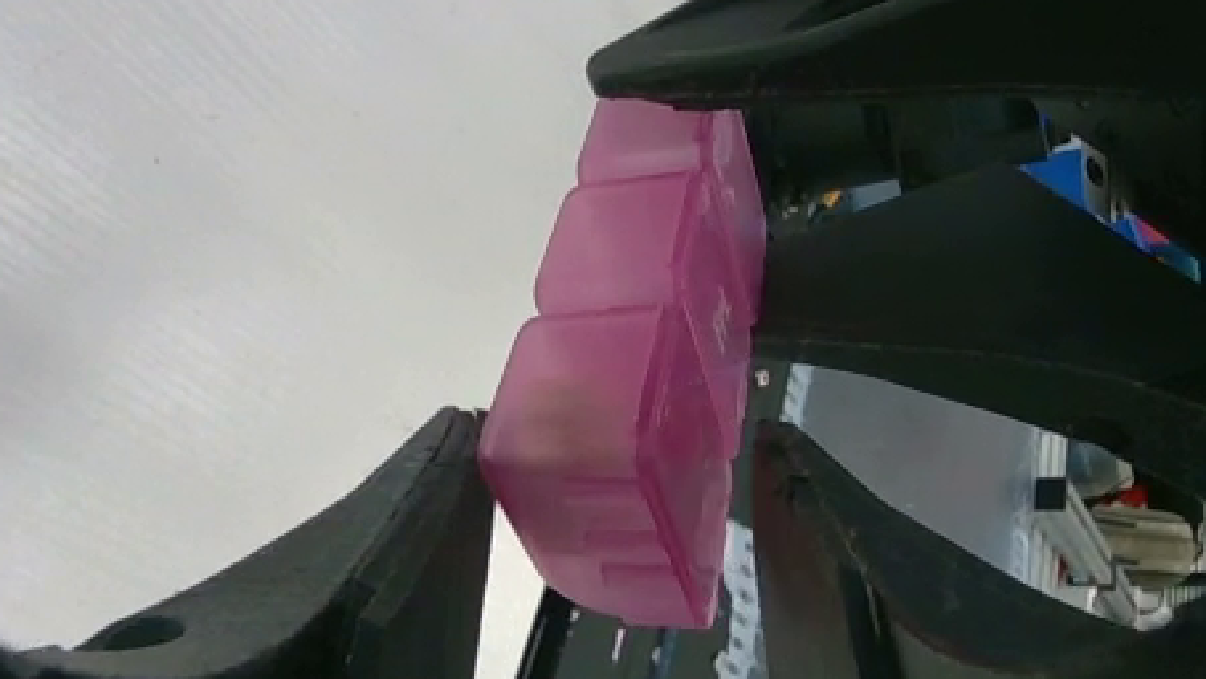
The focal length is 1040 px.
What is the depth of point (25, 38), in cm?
25.5
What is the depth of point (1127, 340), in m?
0.153
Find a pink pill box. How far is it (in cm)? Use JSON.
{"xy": [618, 407], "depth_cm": 12.0}
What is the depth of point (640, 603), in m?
0.133
